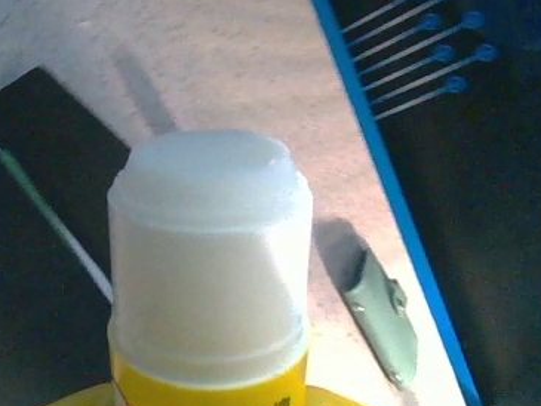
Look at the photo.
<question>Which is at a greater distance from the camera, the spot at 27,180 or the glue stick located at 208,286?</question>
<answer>The spot at 27,180.</answer>
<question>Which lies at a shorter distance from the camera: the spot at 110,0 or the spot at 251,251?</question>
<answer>The spot at 251,251.</answer>
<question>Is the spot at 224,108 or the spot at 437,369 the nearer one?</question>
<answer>The spot at 224,108.</answer>
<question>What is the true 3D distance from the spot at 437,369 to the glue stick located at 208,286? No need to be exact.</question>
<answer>About 60 cm.</answer>
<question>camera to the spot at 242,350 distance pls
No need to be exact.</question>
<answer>About 6 cm.</answer>
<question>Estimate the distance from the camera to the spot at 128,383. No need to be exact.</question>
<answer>About 6 cm.</answer>
